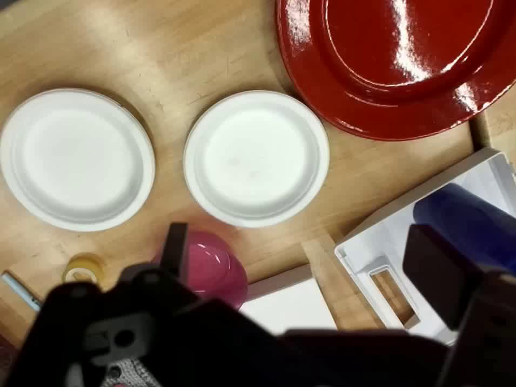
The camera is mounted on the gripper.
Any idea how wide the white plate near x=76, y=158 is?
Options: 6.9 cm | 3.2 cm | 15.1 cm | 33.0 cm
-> 15.1 cm
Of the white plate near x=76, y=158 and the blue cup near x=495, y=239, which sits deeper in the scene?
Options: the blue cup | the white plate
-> the white plate
